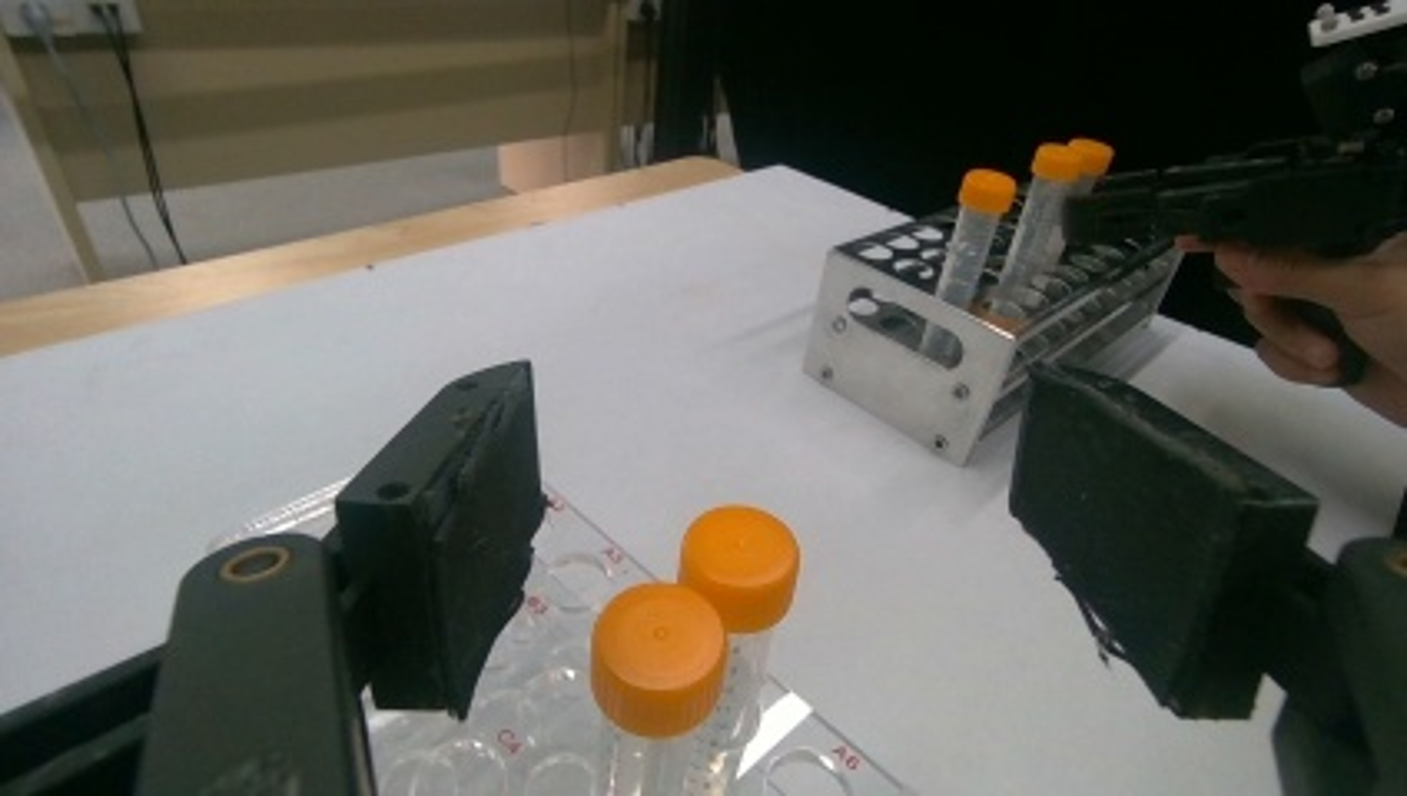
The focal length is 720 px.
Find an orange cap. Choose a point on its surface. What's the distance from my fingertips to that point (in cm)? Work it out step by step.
Where the fingertips would meet: at (766, 410), depth: about 11.2 cm
Orange cap: at (741, 555), depth: about 12.2 cm
Ahead = object depth - fingertip depth = 12.2 - 11.2 = 1.0 cm
Right of the fingertips: about -0.3 cm
Down from the fingertips: about 2.5 cm
Total distance = sqrt(ahead^2 + right^2 + down^2) = sqrt(1.0^2 + (-0.3)^2 + 2.5^2) = 2.7 cm
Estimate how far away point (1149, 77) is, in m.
0.927
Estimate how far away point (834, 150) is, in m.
1.387
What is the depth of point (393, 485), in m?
0.068
